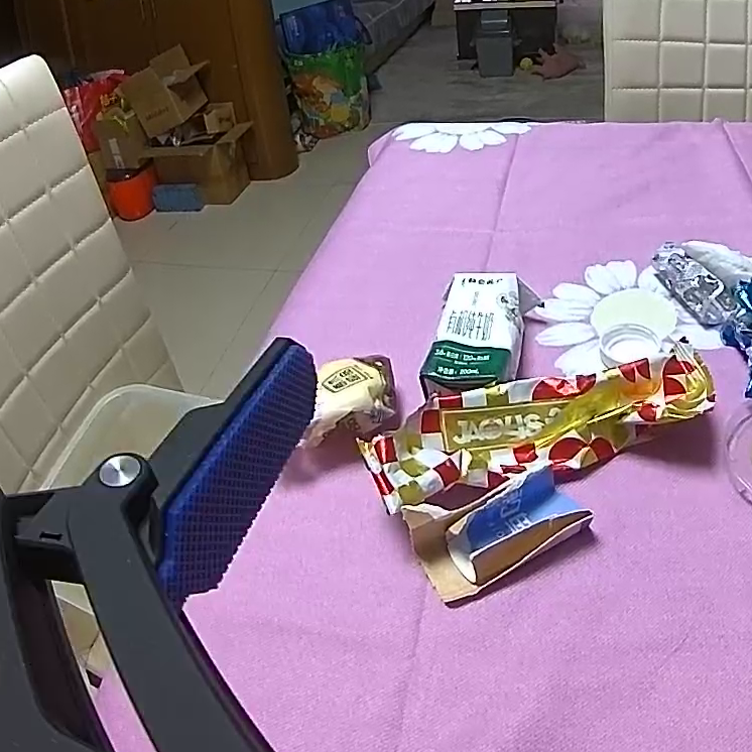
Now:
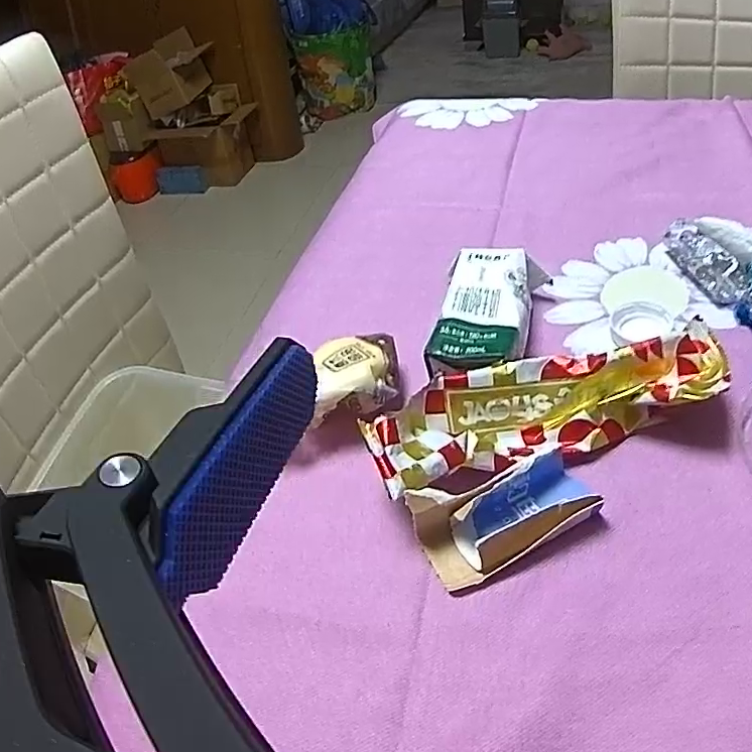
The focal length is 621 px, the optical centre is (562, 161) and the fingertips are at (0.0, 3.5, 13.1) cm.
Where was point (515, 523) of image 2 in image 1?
[508, 537]
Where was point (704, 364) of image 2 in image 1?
[689, 384]
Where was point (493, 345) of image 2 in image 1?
[486, 367]
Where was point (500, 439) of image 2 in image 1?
[493, 456]
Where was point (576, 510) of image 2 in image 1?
[566, 524]
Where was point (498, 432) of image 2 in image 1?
[491, 451]
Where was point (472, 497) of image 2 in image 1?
[466, 512]
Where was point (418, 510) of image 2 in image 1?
[415, 525]
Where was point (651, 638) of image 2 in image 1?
[643, 646]
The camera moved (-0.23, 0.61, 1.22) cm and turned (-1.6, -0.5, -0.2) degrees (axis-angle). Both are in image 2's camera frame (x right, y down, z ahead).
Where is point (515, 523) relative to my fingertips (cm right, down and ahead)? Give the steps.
Match in image 1: (508, 537)
Lens distortion: too large to triangulate
Depth ≈ 22.9 cm
Right of the camera ≈ -2.0 cm
Down from the camera ≈ 15.2 cm
Offset = (right, down, depth) - fingertips = (-2.0, 15.2, 22.9) - (0.0, 3.5, 13.1) = (-2.0, 11.7, 9.8) cm
Is that point where the fingertips would close? no
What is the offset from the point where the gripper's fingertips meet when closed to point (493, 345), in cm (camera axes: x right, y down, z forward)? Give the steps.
Match in image 1: (486, 367)
Lens distortion: small
Without the rotation = (486, 367) rotated by (1.6, 0.5, 0.2) degrees = (491, 347)
Shift in x = 491 - 493 = -2 px, too small to triangulate
Depth ≈ 31.4 cm
Right of the camera ≈ -3.6 cm
Down from the camera ≈ 9.6 cm
Offset = (right, down, depth) - fingertips = (-3.6, 9.6, 31.4) - (0.0, 3.5, 13.1) = (-3.6, 6.1, 18.3) cm
Is that point where the fingertips would close? no
